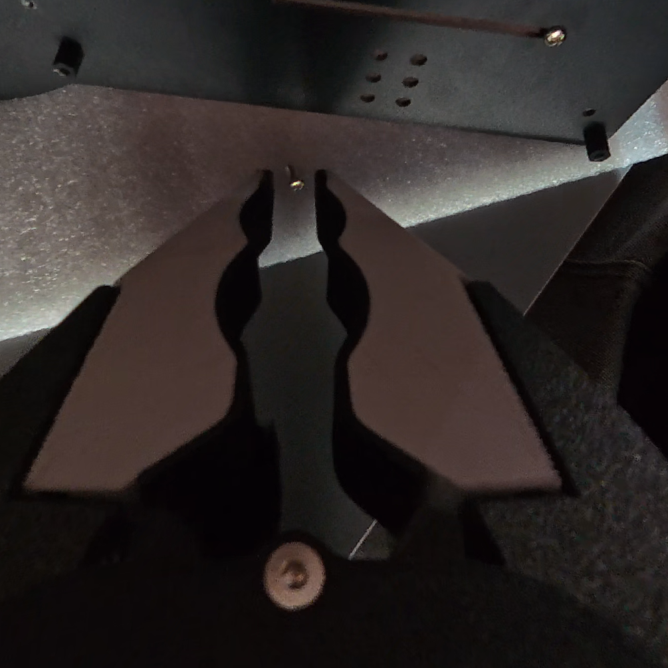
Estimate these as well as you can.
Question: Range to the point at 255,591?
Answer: approx. 5.6 cm

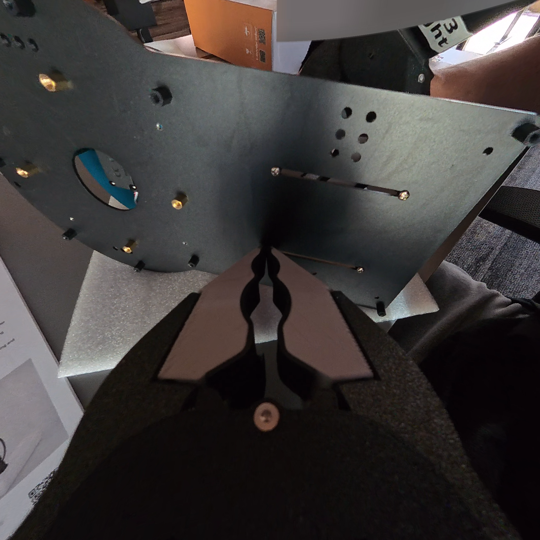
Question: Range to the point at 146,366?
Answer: approx. 6.6 cm

